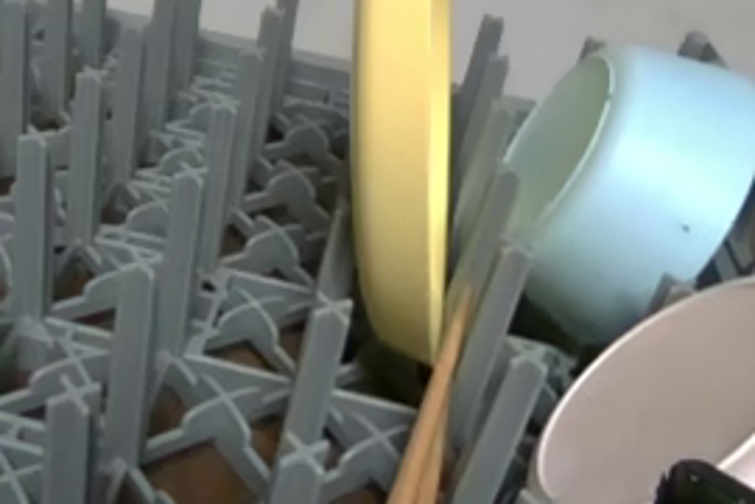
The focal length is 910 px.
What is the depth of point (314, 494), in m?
0.200
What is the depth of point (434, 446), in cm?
27.8
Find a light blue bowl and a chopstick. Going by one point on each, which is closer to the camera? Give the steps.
Light blue bowl: pixel (636, 152), depth ≈ 30.5 cm
Chopstick: pixel (423, 452), depth ≈ 27.1 cm
Compare the depths: 27.1 < 30.5
Closer to the camera: chopstick
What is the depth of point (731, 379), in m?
0.218
